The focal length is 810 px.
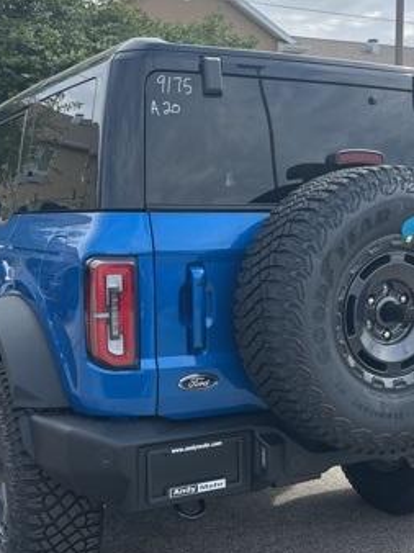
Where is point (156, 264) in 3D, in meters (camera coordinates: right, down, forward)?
(-0.16, -0.04, 2.60)

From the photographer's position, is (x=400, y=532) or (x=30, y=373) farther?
(x=400, y=532)

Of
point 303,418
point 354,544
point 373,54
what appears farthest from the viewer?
point 373,54

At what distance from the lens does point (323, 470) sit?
2845 millimetres

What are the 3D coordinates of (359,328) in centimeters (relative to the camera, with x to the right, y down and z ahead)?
(50, 17, 266)

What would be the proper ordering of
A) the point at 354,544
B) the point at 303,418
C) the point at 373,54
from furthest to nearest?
the point at 373,54
the point at 354,544
the point at 303,418

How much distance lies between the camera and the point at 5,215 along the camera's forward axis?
385 centimetres

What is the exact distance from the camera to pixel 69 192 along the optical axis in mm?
2995

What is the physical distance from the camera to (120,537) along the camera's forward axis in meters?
3.65

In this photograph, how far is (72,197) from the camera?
2950mm

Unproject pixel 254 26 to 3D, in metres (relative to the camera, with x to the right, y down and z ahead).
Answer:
(1.59, -8.26, 27.35)

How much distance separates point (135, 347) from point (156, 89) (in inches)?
35.3

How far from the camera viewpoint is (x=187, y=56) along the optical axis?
9.41 ft

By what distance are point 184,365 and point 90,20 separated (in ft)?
42.7

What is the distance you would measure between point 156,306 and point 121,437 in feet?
1.41

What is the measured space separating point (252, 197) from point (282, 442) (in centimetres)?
88

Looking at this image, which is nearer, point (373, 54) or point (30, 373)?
point (30, 373)

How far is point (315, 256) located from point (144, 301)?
1.82 feet

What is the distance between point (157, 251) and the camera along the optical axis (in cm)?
260

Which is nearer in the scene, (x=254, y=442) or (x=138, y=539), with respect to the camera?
(x=254, y=442)

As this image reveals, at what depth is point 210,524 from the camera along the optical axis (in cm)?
378

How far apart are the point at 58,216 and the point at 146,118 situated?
50 centimetres

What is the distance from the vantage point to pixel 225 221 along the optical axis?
109 inches
